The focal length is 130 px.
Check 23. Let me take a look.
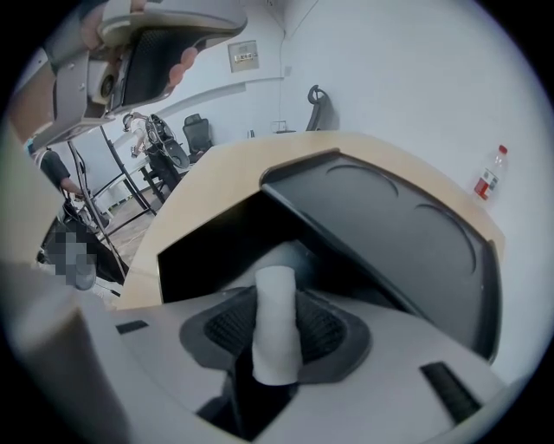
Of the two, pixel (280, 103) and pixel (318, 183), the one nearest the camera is pixel (318, 183).
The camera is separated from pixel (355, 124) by 76 centimeters.
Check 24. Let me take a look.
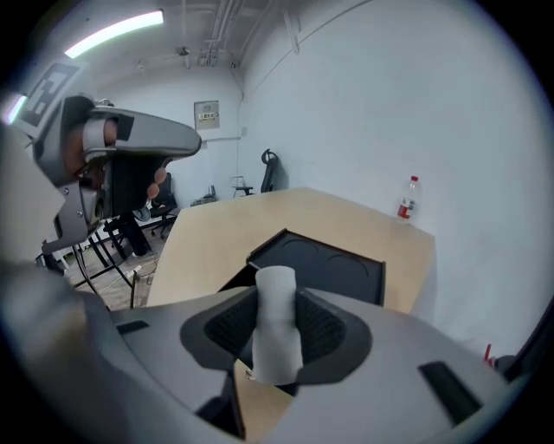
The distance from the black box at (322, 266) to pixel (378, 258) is 23 centimeters.
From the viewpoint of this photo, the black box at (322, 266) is 24 centimeters away.
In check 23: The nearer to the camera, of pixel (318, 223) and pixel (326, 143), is pixel (318, 223).
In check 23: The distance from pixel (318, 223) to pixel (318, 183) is 5 centimeters.
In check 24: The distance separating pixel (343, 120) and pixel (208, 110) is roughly 254 centimeters.
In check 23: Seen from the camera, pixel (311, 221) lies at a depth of 10 centimeters.
